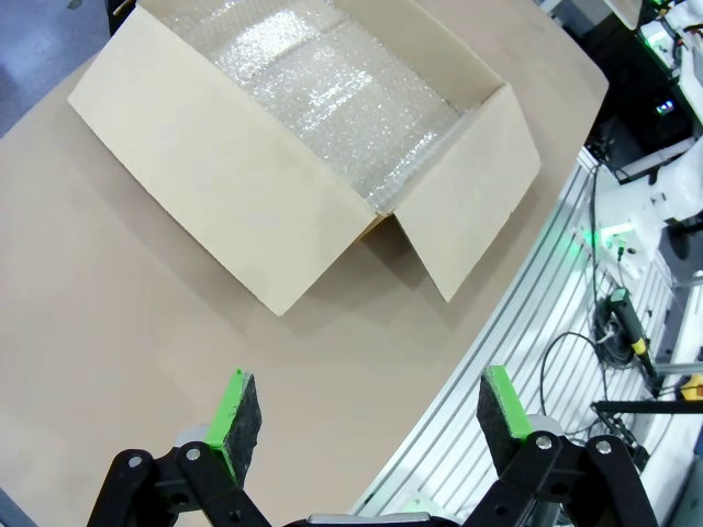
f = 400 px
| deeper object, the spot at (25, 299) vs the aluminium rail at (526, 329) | the aluminium rail at (526, 329) |
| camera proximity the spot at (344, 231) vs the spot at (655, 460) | the spot at (344, 231) |
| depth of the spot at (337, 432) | 0.394 meters |
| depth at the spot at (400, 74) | 0.492 meters |
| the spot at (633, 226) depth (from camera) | 0.686 meters |
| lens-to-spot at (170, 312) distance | 0.367 meters |
